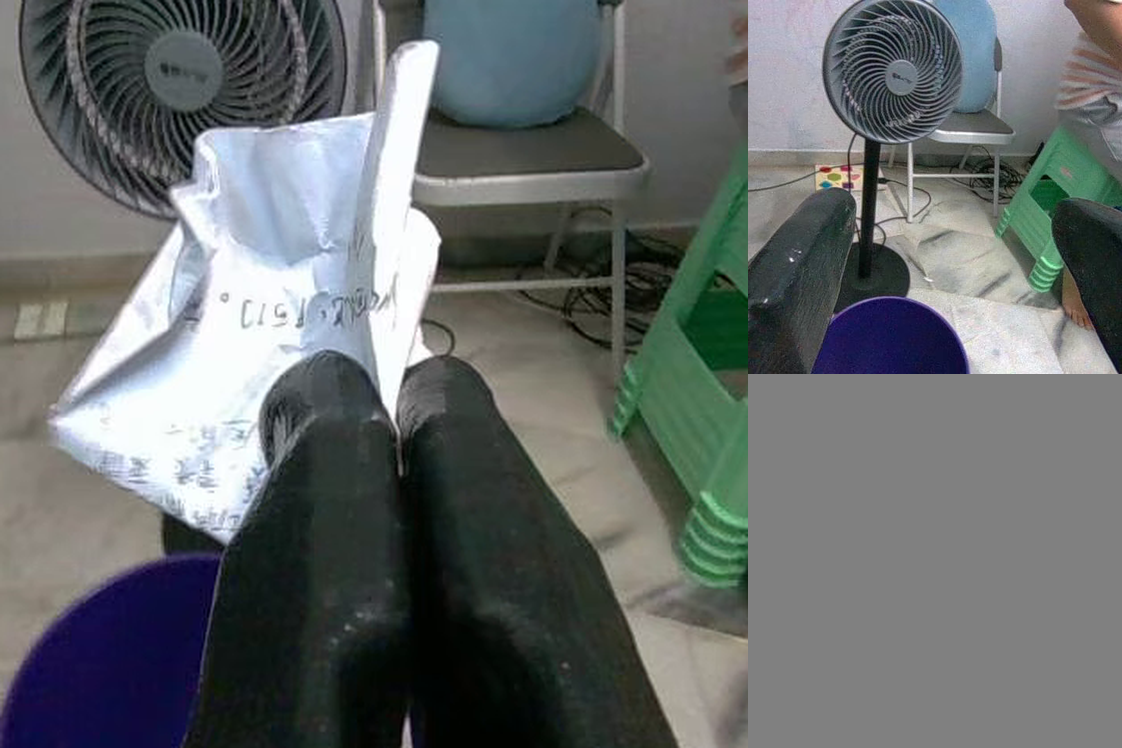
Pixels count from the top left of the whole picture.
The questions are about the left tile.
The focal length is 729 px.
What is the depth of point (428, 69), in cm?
9.4
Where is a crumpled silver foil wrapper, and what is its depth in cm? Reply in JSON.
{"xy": [277, 344], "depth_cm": 12.9}
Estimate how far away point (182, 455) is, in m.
0.124
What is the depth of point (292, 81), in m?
0.601
